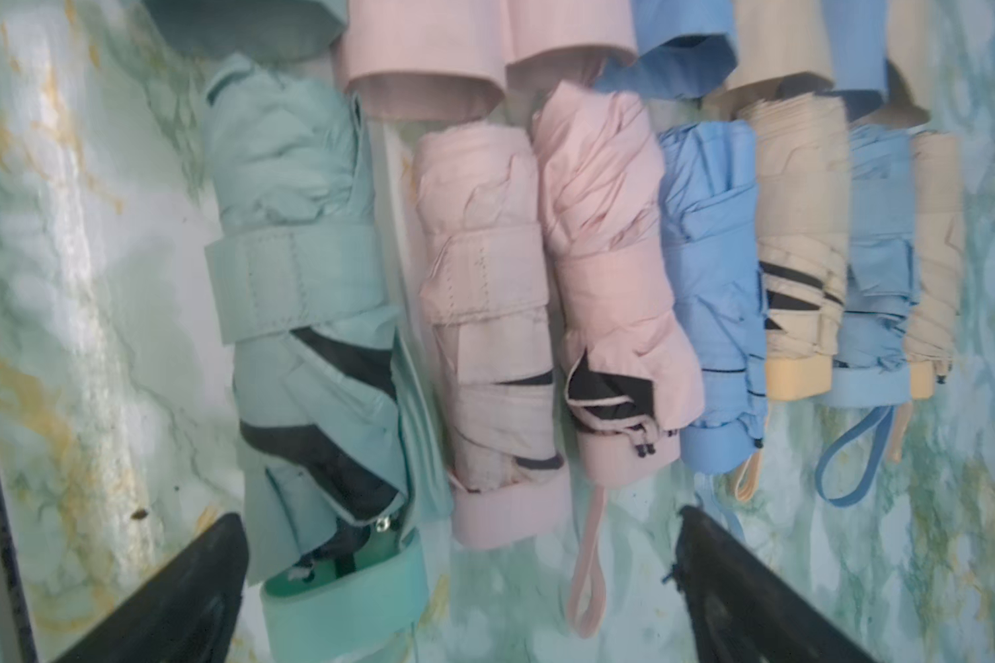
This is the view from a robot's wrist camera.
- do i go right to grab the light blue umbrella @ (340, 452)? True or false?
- False.
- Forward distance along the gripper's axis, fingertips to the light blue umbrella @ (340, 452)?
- 3.8 centimetres.
